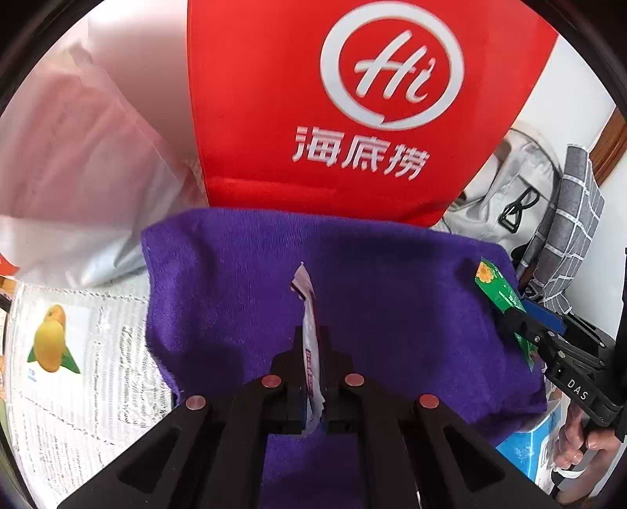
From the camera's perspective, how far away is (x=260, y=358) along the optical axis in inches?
6.18

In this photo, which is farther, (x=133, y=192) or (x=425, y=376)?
(x=425, y=376)

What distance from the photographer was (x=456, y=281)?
0.723 ft

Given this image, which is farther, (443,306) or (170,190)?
(443,306)

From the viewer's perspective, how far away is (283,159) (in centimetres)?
14.9

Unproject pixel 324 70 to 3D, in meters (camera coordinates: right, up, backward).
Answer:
(0.008, 0.105, -0.093)

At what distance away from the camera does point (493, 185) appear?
191 millimetres

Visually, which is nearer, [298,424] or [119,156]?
[298,424]

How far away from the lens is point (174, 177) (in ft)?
0.523

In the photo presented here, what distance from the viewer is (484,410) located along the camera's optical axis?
0.521ft

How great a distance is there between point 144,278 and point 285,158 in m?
0.147

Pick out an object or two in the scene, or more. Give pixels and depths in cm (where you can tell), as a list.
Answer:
- translucent plastic bag (71,157)
- white sachet (310,309)
- red paper bag (314,98): 10.9 cm
- purple towel (392,298): 19.9 cm

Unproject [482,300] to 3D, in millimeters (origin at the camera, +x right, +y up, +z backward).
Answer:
(193, -32, -218)

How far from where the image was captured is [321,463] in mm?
128

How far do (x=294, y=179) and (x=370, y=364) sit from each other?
0.489 ft

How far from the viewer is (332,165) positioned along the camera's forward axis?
0.508 feet

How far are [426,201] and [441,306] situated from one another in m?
0.099

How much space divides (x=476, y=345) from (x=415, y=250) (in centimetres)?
11.7
